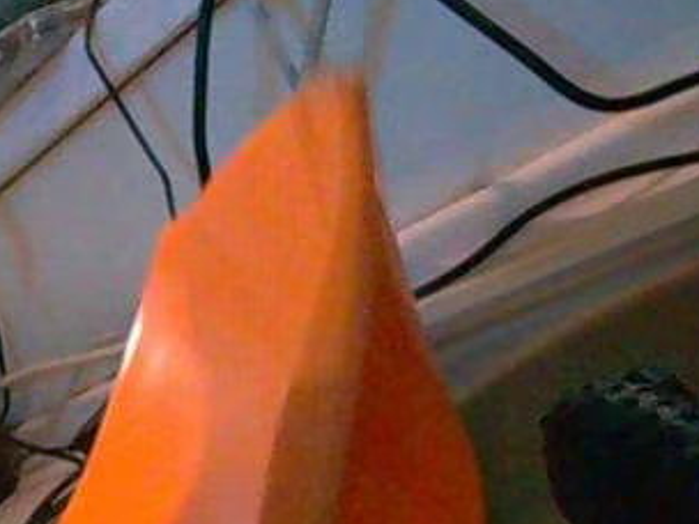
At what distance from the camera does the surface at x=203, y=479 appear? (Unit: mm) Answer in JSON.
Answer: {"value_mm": 256}
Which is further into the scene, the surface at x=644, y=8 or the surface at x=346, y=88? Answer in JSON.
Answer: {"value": "surface at x=644, y=8"}
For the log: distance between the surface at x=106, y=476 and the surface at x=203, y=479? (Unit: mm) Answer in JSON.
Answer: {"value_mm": 39}
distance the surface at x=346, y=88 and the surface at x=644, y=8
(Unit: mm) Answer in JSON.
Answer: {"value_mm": 343}
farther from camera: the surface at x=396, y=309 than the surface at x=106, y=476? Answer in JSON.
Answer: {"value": false}
